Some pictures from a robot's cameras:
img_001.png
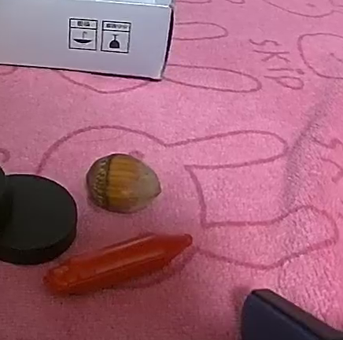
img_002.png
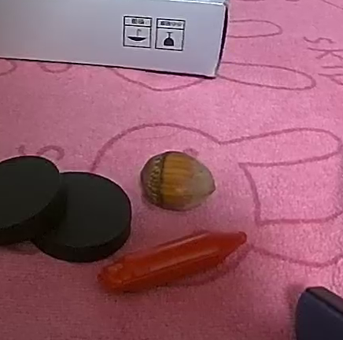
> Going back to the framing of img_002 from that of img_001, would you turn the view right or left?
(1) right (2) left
2
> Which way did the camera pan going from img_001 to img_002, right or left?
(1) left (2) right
1
